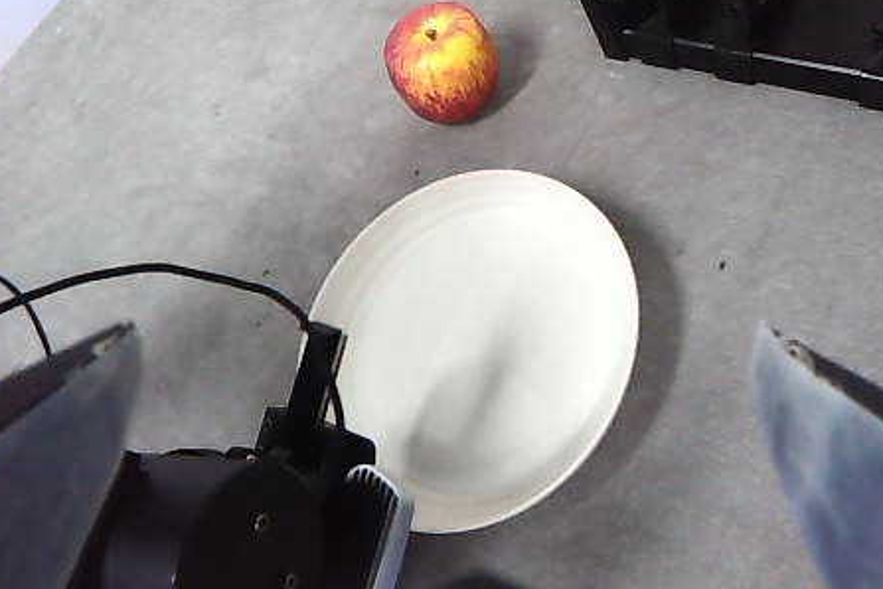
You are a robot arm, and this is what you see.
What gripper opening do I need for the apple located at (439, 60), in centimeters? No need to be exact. Approx. 7 cm
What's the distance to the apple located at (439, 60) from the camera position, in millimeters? Approx. 553 mm
